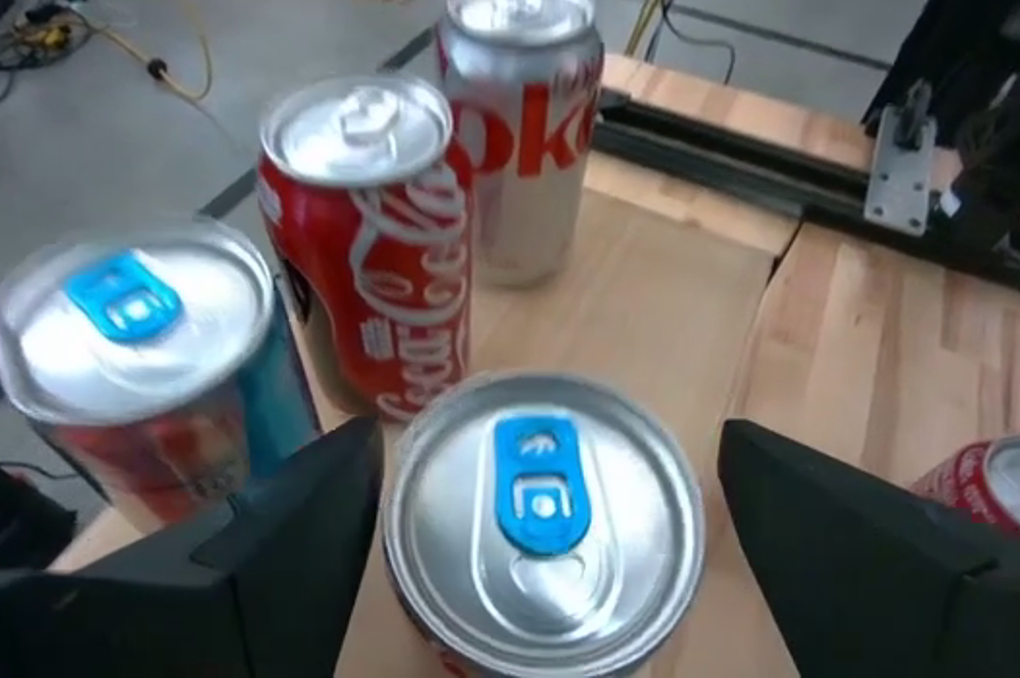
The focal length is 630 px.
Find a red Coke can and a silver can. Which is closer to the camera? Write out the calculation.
Red Coke can: at (363, 184), depth ≈ 16.5 cm
Silver can: at (518, 35), depth ≈ 21.6 cm
Compare the depths: 16.5 < 21.6
Answer: red Coke can
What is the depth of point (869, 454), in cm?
42.8
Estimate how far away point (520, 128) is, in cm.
23.1
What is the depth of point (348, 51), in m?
2.379
